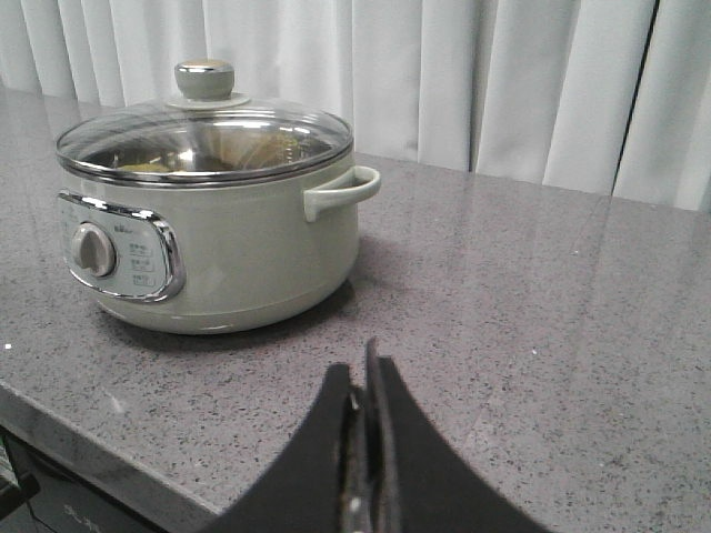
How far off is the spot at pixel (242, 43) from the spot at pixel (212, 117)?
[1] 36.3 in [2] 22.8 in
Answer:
2
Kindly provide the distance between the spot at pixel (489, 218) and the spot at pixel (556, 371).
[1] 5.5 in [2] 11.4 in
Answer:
2
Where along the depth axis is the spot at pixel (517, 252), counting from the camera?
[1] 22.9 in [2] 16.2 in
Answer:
1
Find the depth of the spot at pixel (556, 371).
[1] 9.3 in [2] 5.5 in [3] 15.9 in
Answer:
3
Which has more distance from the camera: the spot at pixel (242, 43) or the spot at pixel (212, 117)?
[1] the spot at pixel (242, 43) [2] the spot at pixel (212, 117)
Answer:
1
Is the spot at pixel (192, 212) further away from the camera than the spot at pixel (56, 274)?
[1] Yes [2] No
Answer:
2
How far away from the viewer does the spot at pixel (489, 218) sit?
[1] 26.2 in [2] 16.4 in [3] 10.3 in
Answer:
1
